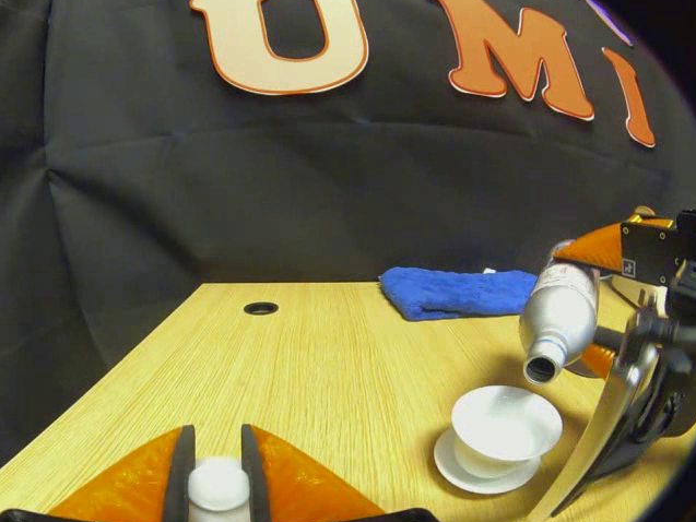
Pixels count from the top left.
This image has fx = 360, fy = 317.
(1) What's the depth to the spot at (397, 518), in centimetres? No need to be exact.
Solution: 7 centimetres
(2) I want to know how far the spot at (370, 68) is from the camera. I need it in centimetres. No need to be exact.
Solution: 54 centimetres
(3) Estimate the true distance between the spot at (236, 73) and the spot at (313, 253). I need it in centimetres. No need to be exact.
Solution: 41 centimetres
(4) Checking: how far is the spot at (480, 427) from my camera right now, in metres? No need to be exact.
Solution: 0.20 metres
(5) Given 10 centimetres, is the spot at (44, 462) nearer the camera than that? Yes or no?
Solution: no
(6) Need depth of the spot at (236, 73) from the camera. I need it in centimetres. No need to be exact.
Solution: 53 centimetres
